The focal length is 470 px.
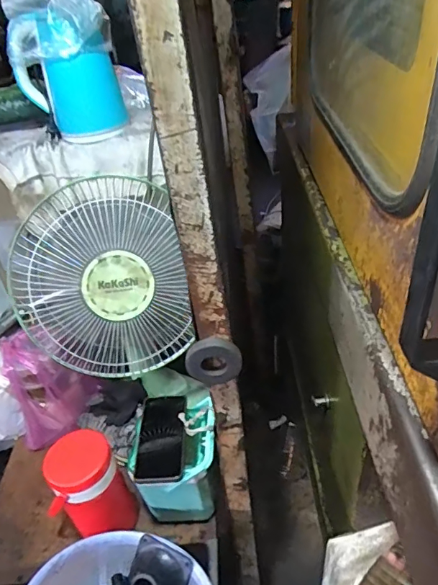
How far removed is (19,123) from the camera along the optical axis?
3.684 feet

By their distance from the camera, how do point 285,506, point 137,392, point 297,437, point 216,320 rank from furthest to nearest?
point 297,437
point 285,506
point 137,392
point 216,320

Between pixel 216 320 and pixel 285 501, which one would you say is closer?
pixel 216 320

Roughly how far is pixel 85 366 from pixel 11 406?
0.283 metres

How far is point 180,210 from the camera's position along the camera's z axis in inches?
18.25

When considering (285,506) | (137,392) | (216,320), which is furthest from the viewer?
(285,506)

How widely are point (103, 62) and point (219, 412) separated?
2.486 ft

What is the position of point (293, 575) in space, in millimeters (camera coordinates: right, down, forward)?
(186, 702, 1159)

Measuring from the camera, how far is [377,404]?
1.852ft

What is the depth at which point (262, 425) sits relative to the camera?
4.847 feet

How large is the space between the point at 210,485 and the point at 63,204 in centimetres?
53.3

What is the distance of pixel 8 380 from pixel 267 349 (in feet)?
2.472

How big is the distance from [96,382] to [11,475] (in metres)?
0.252

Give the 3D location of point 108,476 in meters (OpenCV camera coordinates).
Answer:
(-0.174, 0.288, 0.735)

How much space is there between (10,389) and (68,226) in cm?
39.5

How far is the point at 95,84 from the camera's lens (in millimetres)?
987

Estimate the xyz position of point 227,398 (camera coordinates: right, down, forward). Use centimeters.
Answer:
(1.2, 14.3, 63.5)

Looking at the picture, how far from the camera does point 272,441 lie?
141.6 centimetres

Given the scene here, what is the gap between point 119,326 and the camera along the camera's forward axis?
0.768 metres

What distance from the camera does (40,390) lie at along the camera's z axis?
0.949m

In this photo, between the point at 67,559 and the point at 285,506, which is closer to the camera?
the point at 67,559

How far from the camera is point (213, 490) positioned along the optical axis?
2.689 feet
